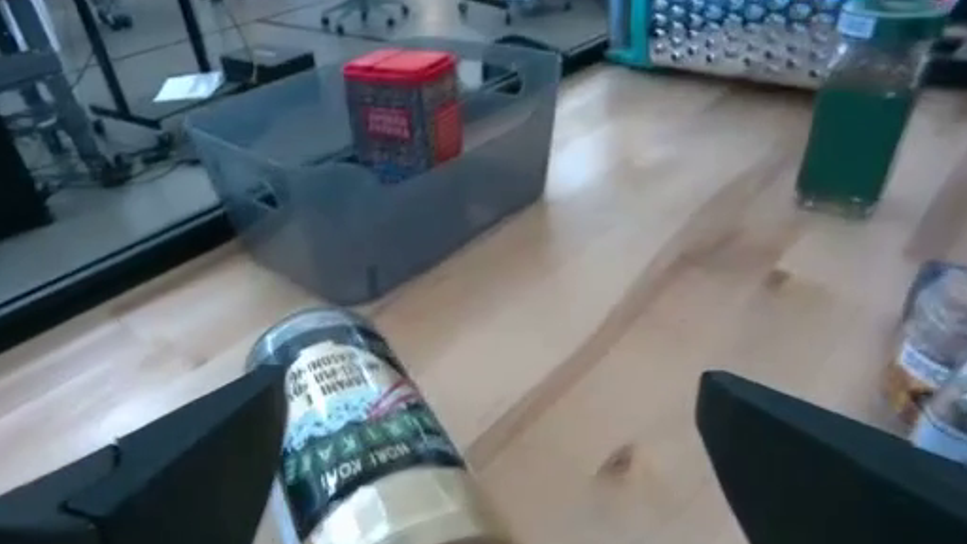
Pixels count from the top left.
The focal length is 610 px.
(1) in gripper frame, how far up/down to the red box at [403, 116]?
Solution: 0.026 metres up
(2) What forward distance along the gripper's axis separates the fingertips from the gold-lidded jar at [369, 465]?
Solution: 0.039 metres
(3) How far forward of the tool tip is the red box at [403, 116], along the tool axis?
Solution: 0.294 metres
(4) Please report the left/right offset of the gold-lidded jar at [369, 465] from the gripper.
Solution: 0.029 metres to the left
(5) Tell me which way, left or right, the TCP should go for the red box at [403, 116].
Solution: Left
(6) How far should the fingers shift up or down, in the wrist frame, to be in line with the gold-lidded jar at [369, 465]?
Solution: 0.044 metres down
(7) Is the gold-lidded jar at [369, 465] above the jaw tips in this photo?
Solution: No
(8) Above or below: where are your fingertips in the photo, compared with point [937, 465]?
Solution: Above
